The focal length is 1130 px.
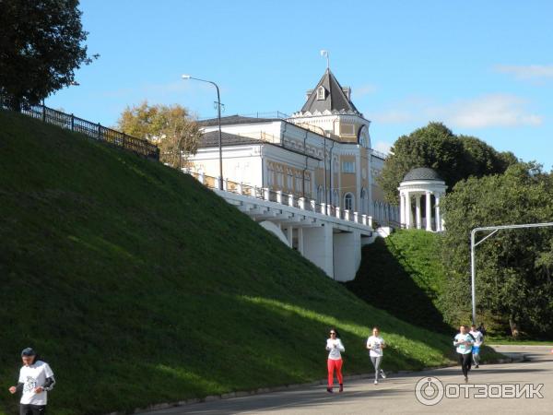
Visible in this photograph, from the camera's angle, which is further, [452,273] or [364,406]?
[452,273]

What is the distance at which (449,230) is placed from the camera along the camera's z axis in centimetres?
7144

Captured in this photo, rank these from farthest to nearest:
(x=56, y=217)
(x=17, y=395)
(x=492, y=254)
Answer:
(x=492, y=254) > (x=56, y=217) > (x=17, y=395)

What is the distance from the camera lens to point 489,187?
71.1 meters

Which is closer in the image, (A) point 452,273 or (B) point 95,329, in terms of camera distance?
(B) point 95,329

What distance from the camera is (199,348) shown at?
30.9 metres

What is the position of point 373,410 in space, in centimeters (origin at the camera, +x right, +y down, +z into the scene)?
(184, 384, 2147)

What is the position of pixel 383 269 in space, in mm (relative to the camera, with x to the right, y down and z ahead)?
(7534, 4365, 79625)

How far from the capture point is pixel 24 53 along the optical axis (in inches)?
1784

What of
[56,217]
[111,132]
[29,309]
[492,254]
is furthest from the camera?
[492,254]

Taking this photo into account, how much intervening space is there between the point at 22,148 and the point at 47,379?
25761mm

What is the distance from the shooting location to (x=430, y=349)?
4488 cm

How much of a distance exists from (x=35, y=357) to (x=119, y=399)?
636 centimetres

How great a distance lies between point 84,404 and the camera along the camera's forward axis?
23.1 m

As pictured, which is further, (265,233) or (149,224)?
(265,233)

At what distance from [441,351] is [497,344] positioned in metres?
22.0

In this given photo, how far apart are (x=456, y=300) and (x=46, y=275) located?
135 feet

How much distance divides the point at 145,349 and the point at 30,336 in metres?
3.71

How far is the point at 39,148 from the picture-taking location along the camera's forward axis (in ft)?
142

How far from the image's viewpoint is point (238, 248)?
48688mm

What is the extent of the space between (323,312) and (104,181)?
1021 cm

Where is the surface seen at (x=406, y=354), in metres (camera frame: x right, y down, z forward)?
(4.78, 5.39, 41.62)

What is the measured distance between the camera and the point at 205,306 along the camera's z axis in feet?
119
